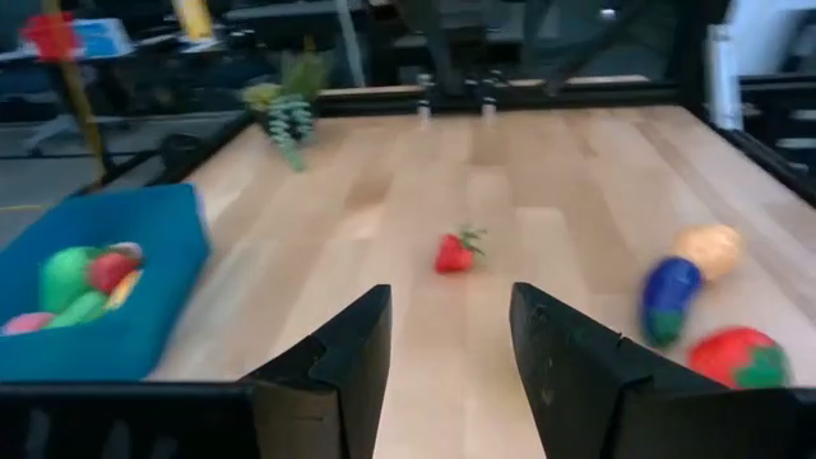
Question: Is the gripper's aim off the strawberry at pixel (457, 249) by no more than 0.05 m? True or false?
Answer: false

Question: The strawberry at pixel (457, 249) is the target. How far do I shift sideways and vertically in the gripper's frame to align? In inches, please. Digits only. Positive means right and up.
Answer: (1.1, -3.0)

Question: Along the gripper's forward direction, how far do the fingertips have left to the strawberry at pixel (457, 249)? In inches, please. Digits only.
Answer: 8.8

